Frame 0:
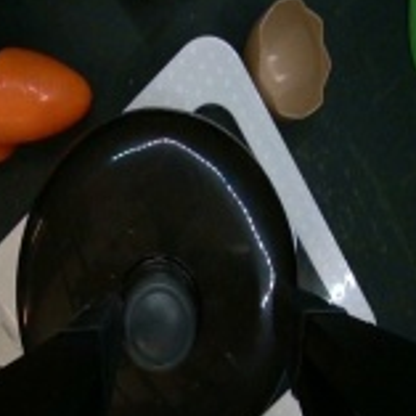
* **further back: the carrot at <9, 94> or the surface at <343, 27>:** the surface at <343, 27>
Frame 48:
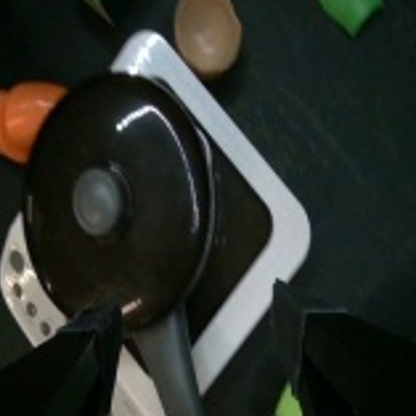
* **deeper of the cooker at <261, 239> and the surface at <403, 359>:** the cooker at <261, 239>
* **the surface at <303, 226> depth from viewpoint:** 0.273 meters
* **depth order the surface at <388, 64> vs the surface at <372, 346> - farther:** the surface at <388, 64>
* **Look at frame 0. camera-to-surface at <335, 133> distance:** 0.259 meters
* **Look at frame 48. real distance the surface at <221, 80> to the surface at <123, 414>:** 0.197 meters
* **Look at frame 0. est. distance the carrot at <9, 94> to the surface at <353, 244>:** 0.207 meters
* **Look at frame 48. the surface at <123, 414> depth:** 0.287 meters
